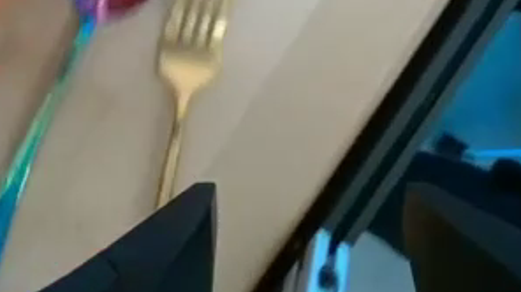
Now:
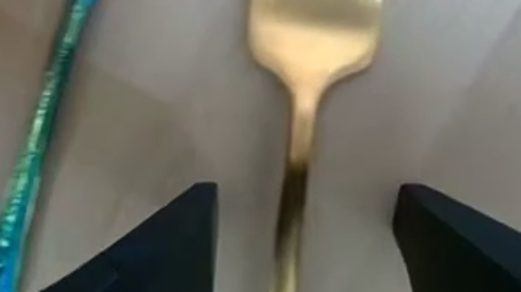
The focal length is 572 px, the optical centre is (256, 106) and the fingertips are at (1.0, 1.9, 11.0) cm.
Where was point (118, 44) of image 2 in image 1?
[94, 65]
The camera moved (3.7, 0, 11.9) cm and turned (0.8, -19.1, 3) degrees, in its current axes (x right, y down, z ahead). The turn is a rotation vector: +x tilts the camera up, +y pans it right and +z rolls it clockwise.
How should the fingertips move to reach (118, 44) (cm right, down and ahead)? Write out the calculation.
In image 1: (94, 65)
Lens distortion: small
With the camera's turn undone = (94, 65) rotated by (-0.8, 19.1, -3) degrees = (287, 78)
Parallax in x = 287 − 118 = 169 px
Pixels from centre = 287 − 256 = 31 px
Depth = (focal length × move right − pixels from centre × move ahead) ÷ parallax = (572 × 3.7 − 31 × 11.9) ÷ 169 = (2116.4 − 368.9) ÷ 169 = 1747.5 ÷ 169 = 10.3 cm
Right of the camera = (x − centre x) × depth ÷ focal length = (118 − 256) × 10.3 ÷ 572 = -2.5 cm
Down from the camera = (y − centre y) × depth ÷ focal length = (44 − 106) × 10.3 ÷ 572 = -1.1 cm
Offset = (right, down, depth) − fingertips = (-2.5, -1.1, 10.3) − (1.0, 1.9, 11.0) = (-3.5, -3.0, -0.7) cm
If I closed now, would that point be between the fingertips? no
